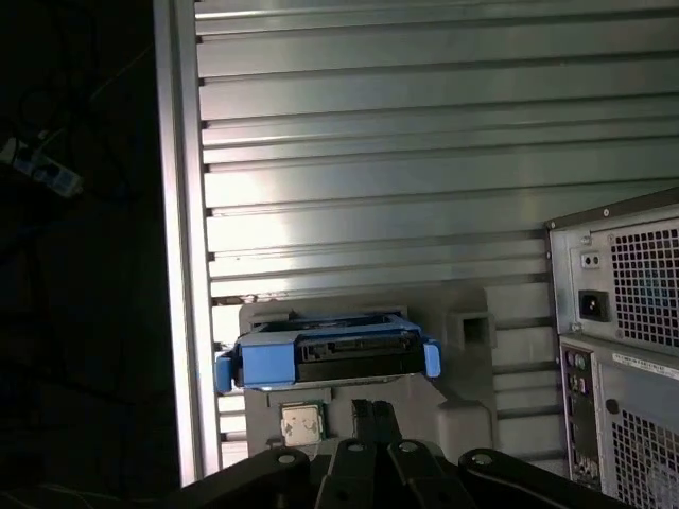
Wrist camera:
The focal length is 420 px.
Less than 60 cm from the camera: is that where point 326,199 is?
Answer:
Yep.
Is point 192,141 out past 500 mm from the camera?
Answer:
Nope.
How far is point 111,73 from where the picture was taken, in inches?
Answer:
Maybe 47.6 in.
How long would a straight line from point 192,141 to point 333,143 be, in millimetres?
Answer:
That's roughly 126 mm.
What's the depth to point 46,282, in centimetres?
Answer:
About 116.6 cm.
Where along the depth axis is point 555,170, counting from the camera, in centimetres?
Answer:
38.2 cm, roughly.
